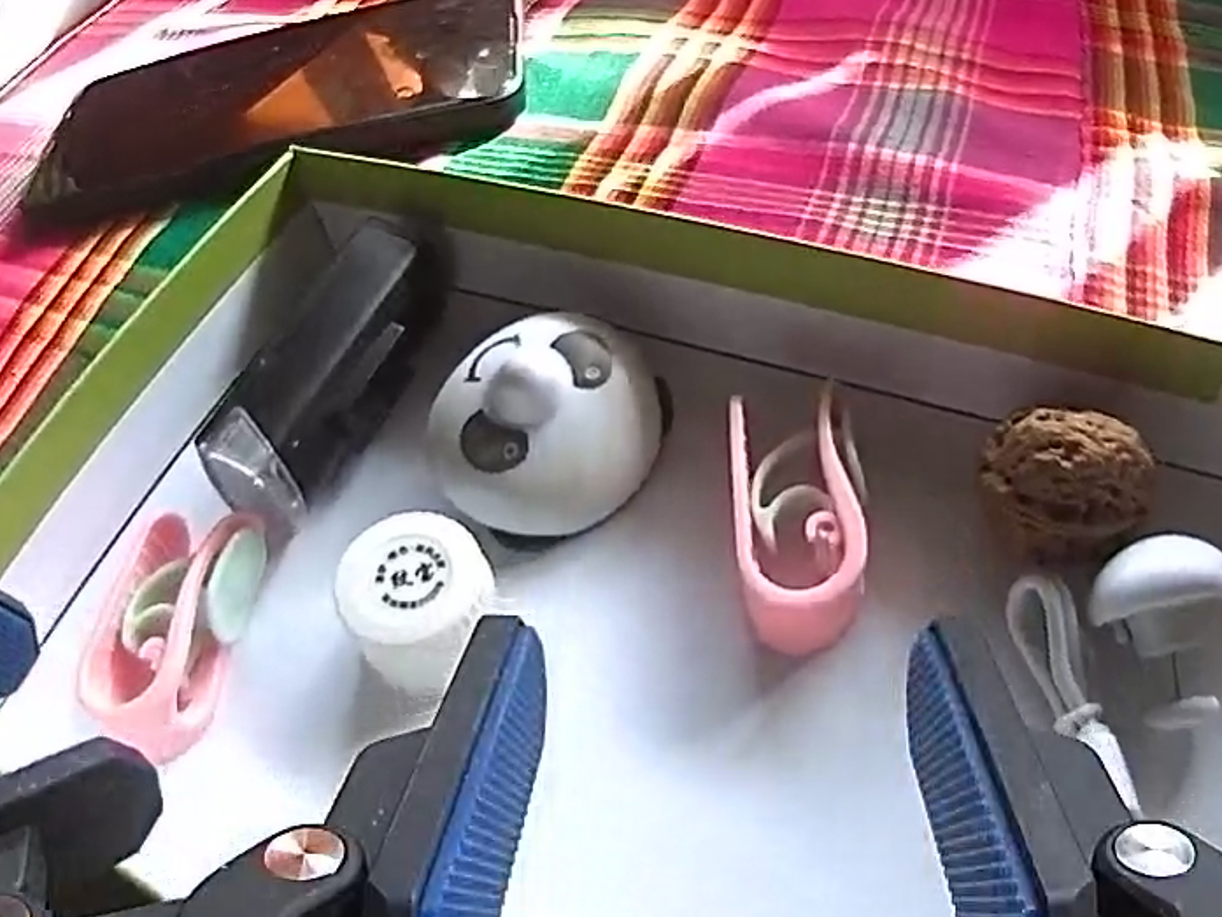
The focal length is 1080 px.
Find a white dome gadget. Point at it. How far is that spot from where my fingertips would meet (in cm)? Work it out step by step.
Where the fingertips would meet: pixel (724, 674), depth ≈ 12.9 cm
White dome gadget: pixel (546, 423), depth ≈ 18.9 cm
Ahead = object depth - fingertip depth = 18.9 - 12.9 = 6.0 cm
Right of the fingertips ≈ -3.1 cm
Down from the fingertips ≈ -2.8 cm
Total distance = √(ahead² + right² + down²) = √(6.0² + (-3.1)² + (-2.8)²) = 7.3 cm
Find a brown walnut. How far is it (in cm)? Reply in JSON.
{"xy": [1068, 484], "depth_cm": 16.6}
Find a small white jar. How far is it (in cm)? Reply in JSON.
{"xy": [414, 598], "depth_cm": 16.9}
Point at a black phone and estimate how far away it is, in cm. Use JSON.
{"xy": [291, 95], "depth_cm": 29.1}
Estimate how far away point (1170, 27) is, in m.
0.31
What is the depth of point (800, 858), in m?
0.15
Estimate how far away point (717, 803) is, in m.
0.16
